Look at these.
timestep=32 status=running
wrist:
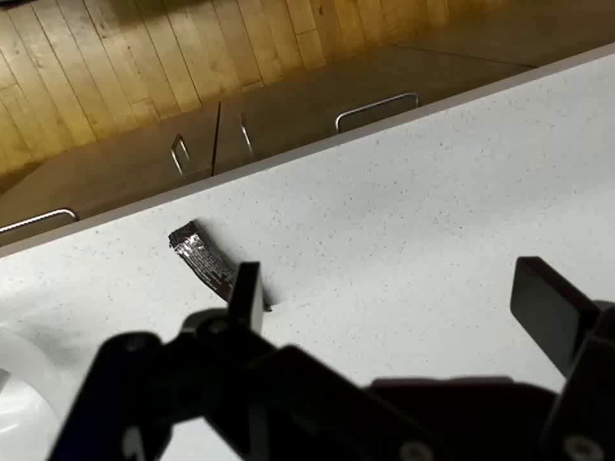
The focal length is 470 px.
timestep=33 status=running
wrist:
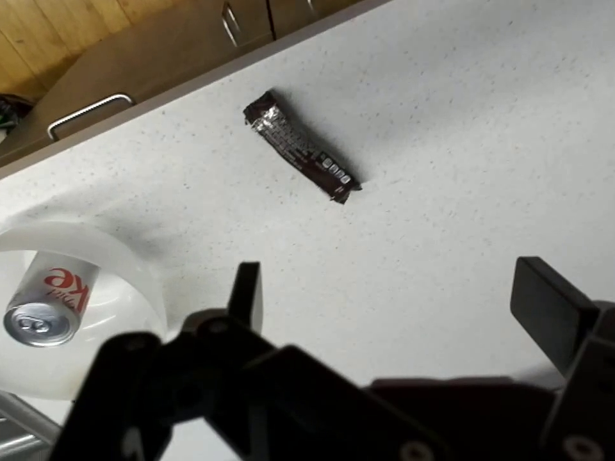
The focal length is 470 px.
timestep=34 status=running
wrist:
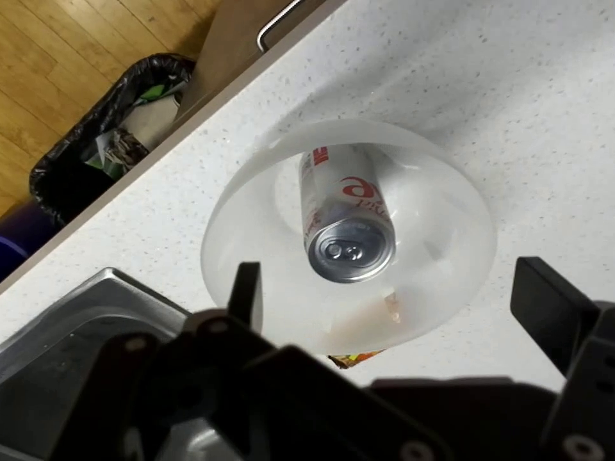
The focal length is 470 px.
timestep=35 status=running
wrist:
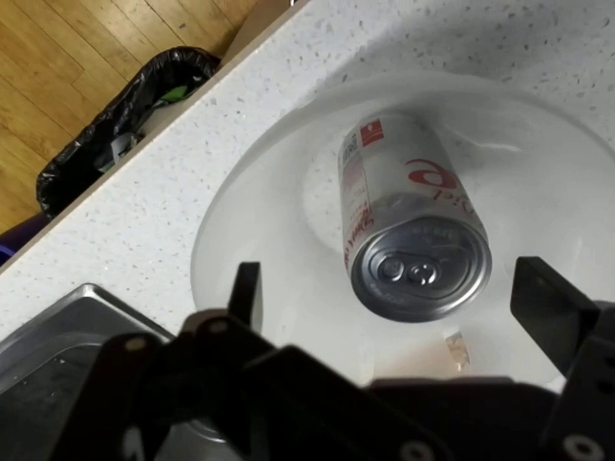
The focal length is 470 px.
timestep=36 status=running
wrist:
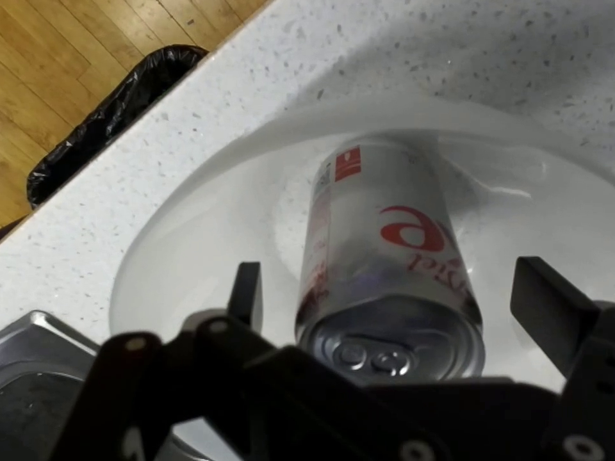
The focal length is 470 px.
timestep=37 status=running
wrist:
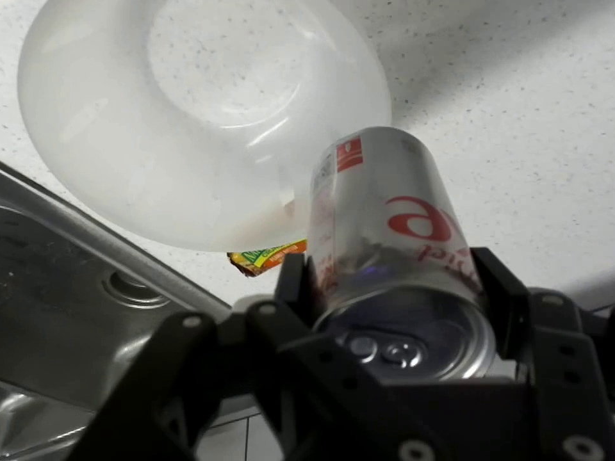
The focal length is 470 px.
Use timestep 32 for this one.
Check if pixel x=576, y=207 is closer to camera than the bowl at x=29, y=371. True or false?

False

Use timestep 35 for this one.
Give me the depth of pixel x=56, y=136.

Relative to the camera, pixel x=56, y=136 sits at a depth of 120.7 centimetres.

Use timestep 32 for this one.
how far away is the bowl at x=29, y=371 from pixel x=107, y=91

The Euclidean distance from pixel x=107, y=91 to the bowl at x=29, y=371 measures 95.1 centimetres.

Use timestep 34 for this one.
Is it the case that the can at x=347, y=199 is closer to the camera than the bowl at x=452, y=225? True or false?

True

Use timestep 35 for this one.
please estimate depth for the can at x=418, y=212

From the lens, the can at x=418, y=212 is about 17.1 centimetres away.

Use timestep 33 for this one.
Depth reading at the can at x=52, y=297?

The camera depth at the can at x=52, y=297 is 37.2 centimetres.

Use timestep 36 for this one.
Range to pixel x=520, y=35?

The estimated depth of pixel x=520, y=35 from the camera is 18.3 centimetres.

